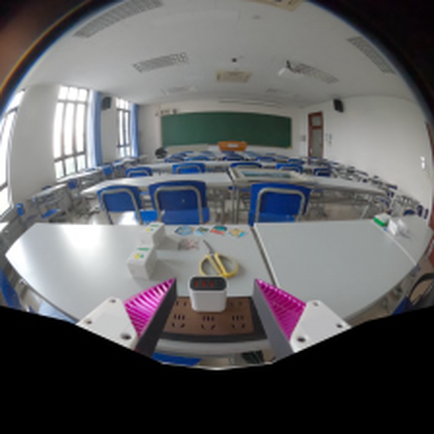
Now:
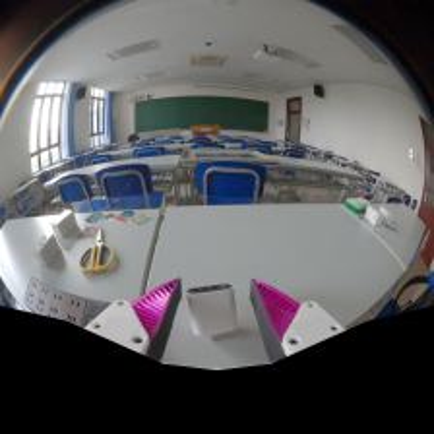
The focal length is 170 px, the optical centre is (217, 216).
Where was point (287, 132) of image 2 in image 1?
[310, 148]
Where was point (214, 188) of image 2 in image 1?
[266, 206]
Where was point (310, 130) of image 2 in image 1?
[332, 146]
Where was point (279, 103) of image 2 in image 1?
[301, 119]
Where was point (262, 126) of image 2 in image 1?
[286, 142]
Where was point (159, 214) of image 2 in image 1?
[250, 228]
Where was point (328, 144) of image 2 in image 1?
[349, 159]
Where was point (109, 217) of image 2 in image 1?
[203, 231]
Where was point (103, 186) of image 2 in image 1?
[156, 200]
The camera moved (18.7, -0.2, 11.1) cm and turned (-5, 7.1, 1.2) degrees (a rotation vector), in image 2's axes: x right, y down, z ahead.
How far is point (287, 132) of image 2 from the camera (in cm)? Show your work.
Match in image 1: (310, 148)
Lens distortion: too large to triangulate
Depth ≈ 615.8 cm
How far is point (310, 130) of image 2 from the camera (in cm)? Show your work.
Match in image 1: (332, 146)
Lens distortion: too large to triangulate
Depth ≈ 466.3 cm
